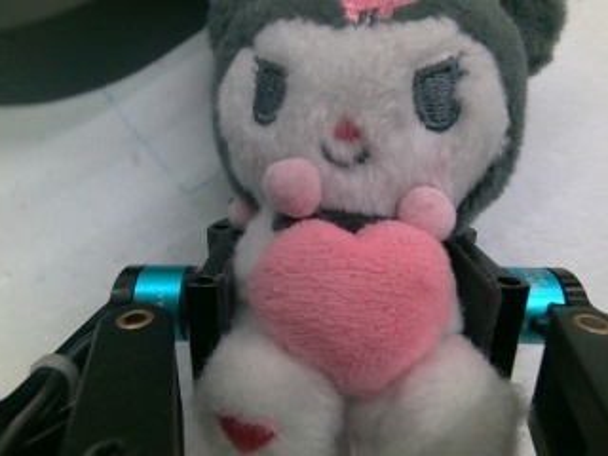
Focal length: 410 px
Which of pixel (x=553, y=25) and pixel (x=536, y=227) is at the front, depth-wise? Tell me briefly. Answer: Checking pixel (x=553, y=25) against pixel (x=536, y=227), the one with less depth is pixel (x=553, y=25).
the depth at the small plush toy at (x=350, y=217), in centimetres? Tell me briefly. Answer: The small plush toy at (x=350, y=217) sits 6.1cm from the camera.
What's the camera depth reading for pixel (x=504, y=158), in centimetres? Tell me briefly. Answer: The camera is separated from pixel (x=504, y=158) by 6.3cm.
